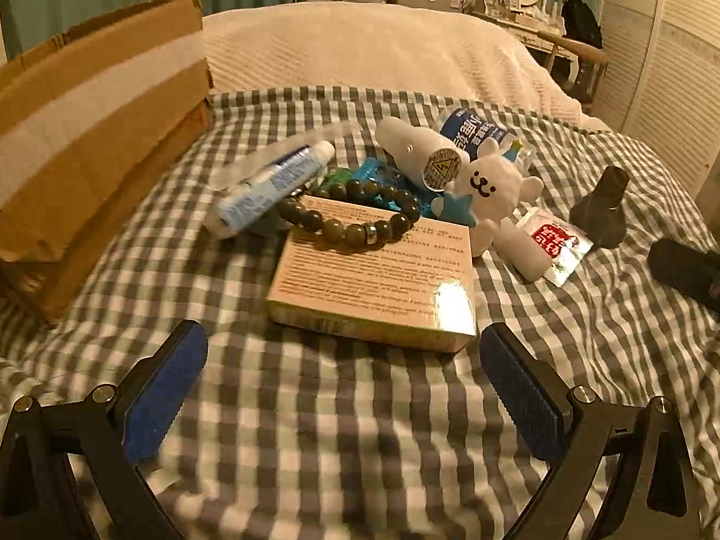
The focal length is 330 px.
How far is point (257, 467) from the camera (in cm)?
11.4
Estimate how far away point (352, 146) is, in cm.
30.1
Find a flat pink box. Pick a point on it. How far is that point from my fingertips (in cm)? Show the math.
Where the fingertips would meet: at (342, 315), depth ~ 13.1 cm
Flat pink box: at (383, 275), depth ~ 16.1 cm
Forward = object depth - fingertip depth = 16.1 - 13.1 = 3.0 cm
Right of the fingertips ~ 2.0 cm
Down from the fingertips ~ -1.2 cm
Total distance = sqrt(forward**2 + right**2 + down**2) = sqrt(3.0**2 + 2.0**2 + (-1.2)**2) = 3.8 cm
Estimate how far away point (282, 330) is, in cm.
16.1
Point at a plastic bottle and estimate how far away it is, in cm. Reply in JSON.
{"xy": [469, 135], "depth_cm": 24.5}
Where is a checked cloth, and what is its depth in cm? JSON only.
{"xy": [329, 425], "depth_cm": 13.1}
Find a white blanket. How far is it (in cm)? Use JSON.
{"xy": [355, 43], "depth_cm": 41.6}
